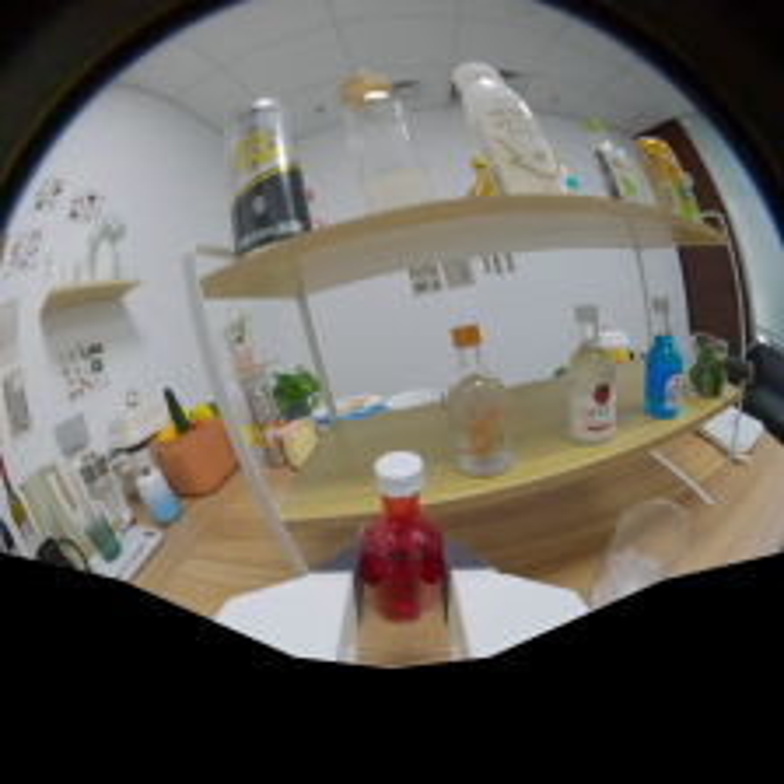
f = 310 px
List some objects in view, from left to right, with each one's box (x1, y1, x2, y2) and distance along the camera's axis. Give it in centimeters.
- blue white bottle: [136, 469, 182, 525]; 44.8 cm
- orange basket: [150, 416, 238, 497]; 56.1 cm
- black yellow can: [224, 98, 312, 259]; 14.0 cm
- green potted plant: [273, 368, 322, 424]; 134.2 cm
- clear bottle orange cap: [452, 326, 480, 346]; 17.8 cm
- white bottle: [567, 304, 616, 444]; 17.0 cm
- clear bottle grey cap: [574, 304, 598, 322]; 17.0 cm

